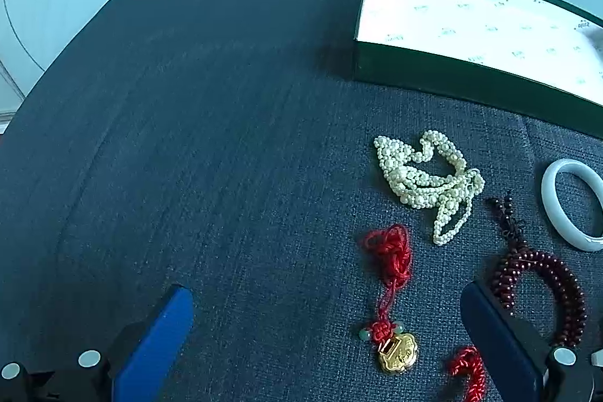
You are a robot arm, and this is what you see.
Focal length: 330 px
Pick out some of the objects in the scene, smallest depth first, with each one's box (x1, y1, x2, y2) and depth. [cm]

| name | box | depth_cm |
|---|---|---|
| dark red bead bracelet | [487, 194, 587, 347] | 15.2 |
| white pearl necklace | [374, 130, 485, 246] | 17.9 |

